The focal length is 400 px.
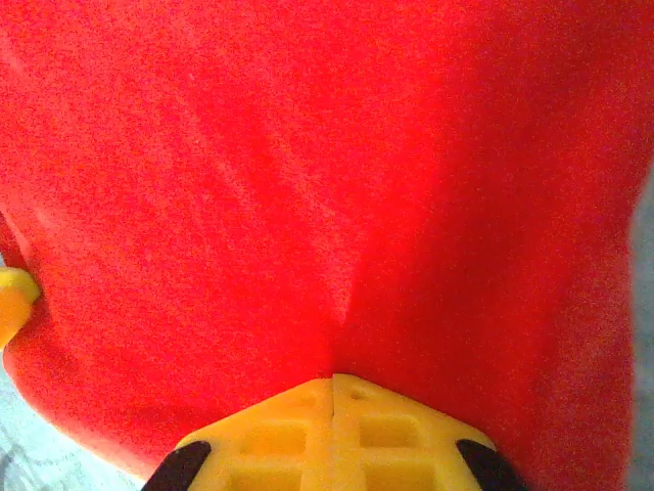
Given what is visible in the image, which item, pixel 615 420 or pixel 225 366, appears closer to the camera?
pixel 615 420

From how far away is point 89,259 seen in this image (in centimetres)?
14.1

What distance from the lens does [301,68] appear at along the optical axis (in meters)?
0.091

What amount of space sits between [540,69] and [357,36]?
1.46 inches

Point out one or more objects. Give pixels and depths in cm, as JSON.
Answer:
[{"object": "red cloth", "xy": [307, 174], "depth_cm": 9.5}]

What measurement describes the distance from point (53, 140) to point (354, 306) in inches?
4.88

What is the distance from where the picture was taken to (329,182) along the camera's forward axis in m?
0.093

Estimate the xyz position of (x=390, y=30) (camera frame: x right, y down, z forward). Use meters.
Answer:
(0.013, -0.044, 0.081)

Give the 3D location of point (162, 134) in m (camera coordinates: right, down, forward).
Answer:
(-0.048, -0.032, 0.115)

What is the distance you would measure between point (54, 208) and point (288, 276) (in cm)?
10.3

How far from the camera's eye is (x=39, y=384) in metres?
0.162

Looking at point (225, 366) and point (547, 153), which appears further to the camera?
point (225, 366)

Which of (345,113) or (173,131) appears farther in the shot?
(173,131)

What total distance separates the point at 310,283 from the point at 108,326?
0.086 metres

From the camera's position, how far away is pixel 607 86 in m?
0.062

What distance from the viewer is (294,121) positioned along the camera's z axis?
95mm

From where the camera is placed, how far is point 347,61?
0.087m

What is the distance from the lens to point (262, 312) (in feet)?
0.355
